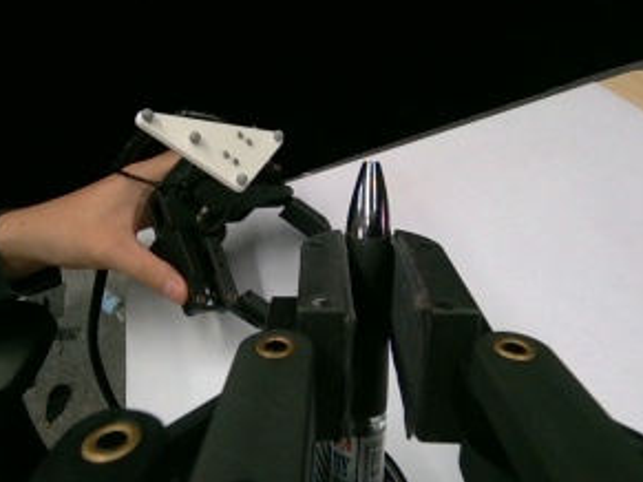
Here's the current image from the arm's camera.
Could you check which is nearer to the camera, the surface at x=100, y=248 or the marker at x=365, y=301?
Answer:
The marker at x=365, y=301.
Based on this photo, what's the distance between the surface at x=100, y=248 and the marker at x=365, y=301?
Answer:
About 26.2 cm.
Is it the surface at x=188, y=120 or the surface at x=116, y=197 that's farther from the camera?
Answer:
The surface at x=116, y=197.
